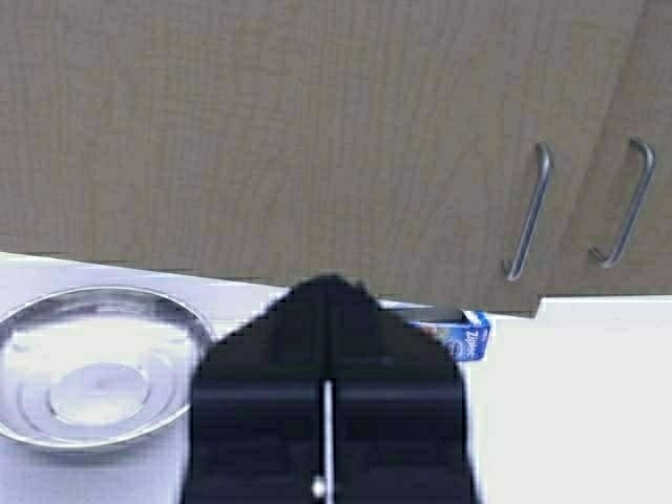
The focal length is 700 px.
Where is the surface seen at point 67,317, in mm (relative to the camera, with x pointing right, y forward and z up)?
(-334, 872, -73)

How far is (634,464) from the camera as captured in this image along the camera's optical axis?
2.796 ft

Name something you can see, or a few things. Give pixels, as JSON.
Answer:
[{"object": "doors", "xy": [316, 126]}]

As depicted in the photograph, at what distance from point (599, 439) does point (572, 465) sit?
0.070 meters

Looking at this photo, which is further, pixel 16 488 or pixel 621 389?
pixel 621 389

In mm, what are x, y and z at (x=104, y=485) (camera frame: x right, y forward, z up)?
(-240, 726, -237)

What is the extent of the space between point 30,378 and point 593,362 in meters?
0.768

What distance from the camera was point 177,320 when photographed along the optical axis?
35.16 inches

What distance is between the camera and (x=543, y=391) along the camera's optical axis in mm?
953

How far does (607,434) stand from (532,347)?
0.182 m

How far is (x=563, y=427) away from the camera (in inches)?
35.15

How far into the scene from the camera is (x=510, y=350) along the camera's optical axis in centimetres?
102.3

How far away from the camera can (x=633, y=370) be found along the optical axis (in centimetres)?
102.0

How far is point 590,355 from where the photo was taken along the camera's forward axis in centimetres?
103.7

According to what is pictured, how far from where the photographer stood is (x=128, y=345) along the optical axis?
2.873 ft

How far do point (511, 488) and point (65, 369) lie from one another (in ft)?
1.795
